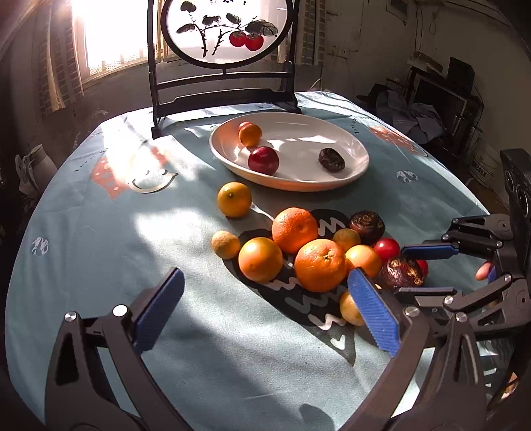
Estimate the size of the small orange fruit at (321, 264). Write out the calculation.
Physical span ≈ 4.3 cm
Endpoints: (297, 279), (343, 252)
Apparent span = √((343 - 297)² + (279 - 252)²) = 53 px
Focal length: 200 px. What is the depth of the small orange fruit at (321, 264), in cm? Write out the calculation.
Depth = focal length × physical span / apparent span = 200 × 4.3 / 53 = 16.2 cm
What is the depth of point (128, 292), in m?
0.149
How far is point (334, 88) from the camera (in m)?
1.090
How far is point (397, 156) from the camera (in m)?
0.345
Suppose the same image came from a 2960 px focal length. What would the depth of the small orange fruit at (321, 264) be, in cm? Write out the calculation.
Depth = focal length × physical span / apparent span = 2960 × 4.3 / 53 = 240.2 cm
